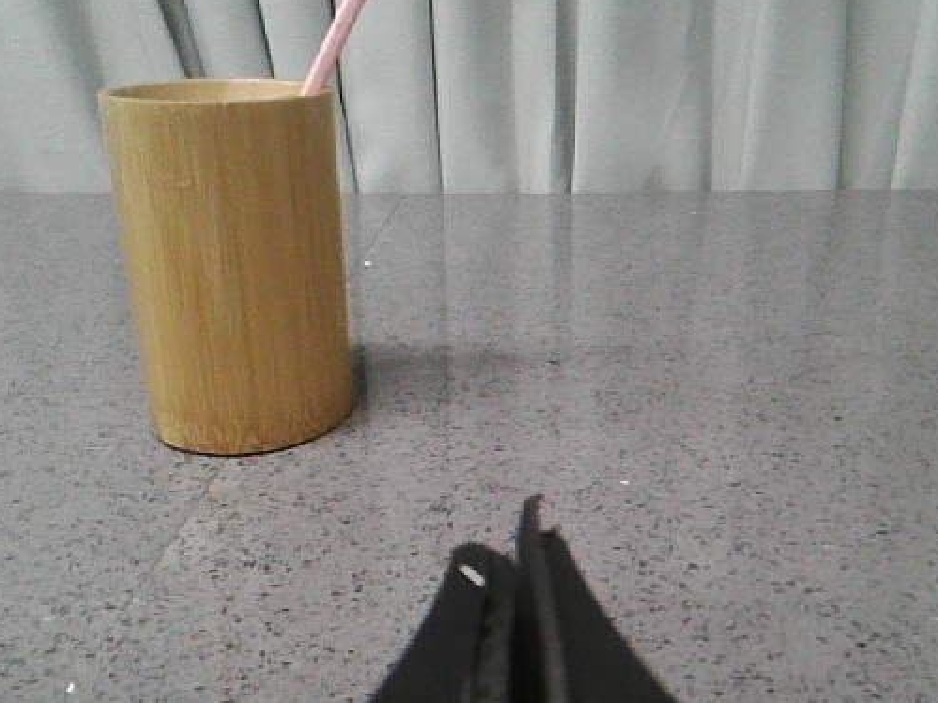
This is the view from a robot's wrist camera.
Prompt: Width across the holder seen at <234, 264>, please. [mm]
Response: roughly 78 mm

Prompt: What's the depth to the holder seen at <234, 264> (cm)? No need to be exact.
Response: roughly 32 cm

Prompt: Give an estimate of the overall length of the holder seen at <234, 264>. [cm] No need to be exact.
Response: roughly 15 cm

